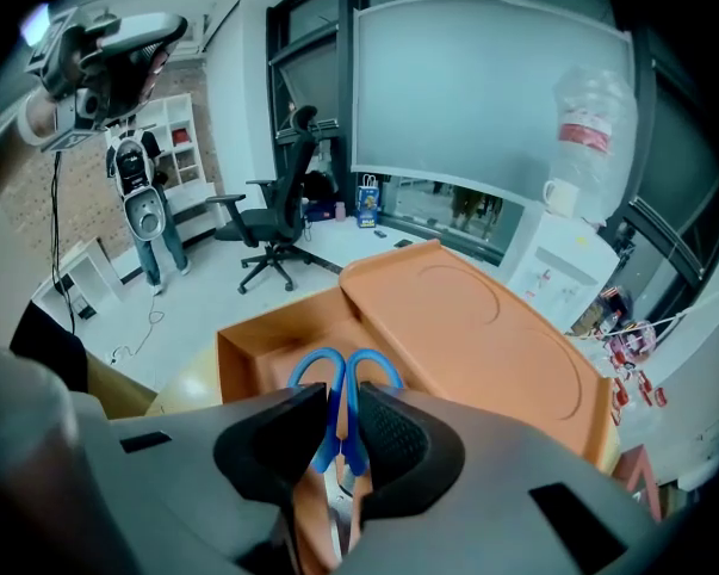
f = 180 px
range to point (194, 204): 1.43 m
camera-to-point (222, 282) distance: 1.35 m
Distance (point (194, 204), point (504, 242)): 2.82 m
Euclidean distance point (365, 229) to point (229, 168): 1.87 m
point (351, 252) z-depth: 1.18 m
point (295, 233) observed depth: 1.15 m
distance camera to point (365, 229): 1.25 m
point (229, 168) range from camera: 1.61 m
